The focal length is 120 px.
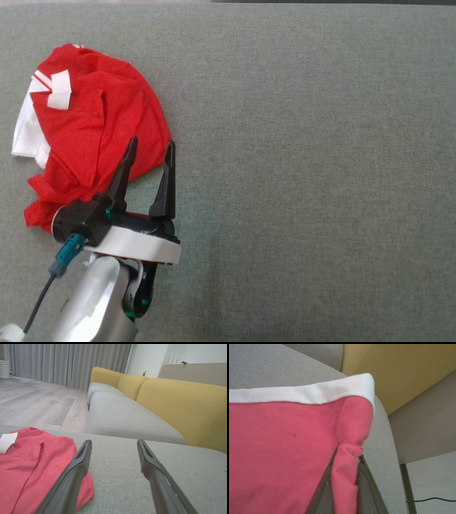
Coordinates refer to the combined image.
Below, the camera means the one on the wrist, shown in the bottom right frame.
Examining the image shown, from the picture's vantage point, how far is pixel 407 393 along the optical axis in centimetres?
45.4

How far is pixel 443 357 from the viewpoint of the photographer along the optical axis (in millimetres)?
337

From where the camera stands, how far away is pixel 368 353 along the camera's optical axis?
1.160 ft

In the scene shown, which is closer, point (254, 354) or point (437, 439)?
point (254, 354)

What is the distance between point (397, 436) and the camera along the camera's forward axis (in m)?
0.532

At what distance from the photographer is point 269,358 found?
0.217 meters

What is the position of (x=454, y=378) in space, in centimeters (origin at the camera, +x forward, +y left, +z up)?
(38.7, -38.5, 17.7)

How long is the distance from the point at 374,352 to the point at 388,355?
43 mm

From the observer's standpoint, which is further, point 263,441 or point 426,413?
point 426,413

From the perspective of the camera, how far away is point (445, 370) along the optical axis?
0.374 metres

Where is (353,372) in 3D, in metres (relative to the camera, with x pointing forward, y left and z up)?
(0.406, -0.037, 0.191)

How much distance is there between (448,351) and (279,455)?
19.46 inches

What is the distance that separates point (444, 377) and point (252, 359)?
0.546 m

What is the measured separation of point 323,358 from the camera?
0.398m

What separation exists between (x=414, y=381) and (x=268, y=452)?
0.470 meters

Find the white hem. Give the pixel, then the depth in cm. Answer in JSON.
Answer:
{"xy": [301, 393], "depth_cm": 20.4}

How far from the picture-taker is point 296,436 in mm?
174
